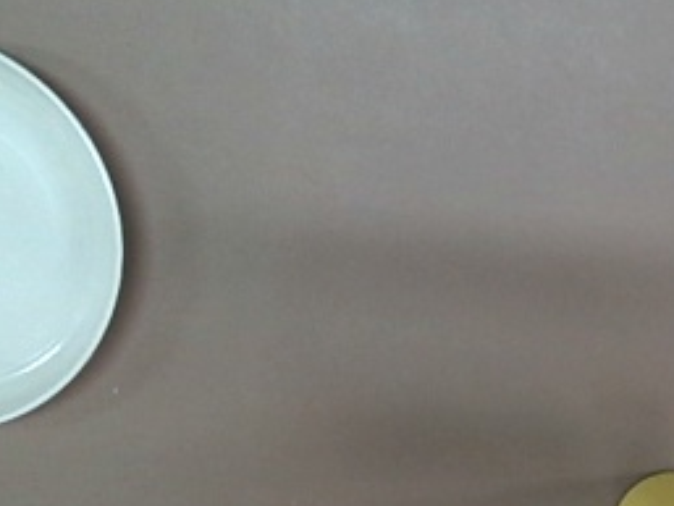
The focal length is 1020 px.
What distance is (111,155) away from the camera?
21.21 inches

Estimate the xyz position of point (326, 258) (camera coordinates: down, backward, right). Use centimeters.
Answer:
(0.3, -52.9, -0.4)

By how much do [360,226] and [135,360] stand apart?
0.455ft

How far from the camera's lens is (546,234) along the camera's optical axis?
1.675 feet

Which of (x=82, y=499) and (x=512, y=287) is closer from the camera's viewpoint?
(x=512, y=287)

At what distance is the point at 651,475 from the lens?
520 millimetres

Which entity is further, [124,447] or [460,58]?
[124,447]

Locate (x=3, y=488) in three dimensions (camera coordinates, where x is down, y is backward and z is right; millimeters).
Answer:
(128, -574, -177)

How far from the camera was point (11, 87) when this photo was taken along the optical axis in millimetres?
526

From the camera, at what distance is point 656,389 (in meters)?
0.513

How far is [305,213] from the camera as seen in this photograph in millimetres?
527

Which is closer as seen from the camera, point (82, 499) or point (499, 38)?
point (499, 38)

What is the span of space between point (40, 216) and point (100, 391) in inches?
3.77

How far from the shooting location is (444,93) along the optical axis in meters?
0.509

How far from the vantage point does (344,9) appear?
511mm

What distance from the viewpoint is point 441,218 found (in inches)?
20.37

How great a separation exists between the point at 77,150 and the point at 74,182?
17 mm

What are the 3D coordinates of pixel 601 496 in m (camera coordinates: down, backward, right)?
(0.131, -0.526, 0.142)

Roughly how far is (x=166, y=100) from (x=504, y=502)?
271 mm

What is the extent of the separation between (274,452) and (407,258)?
12.7 cm

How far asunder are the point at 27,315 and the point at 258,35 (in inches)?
7.33
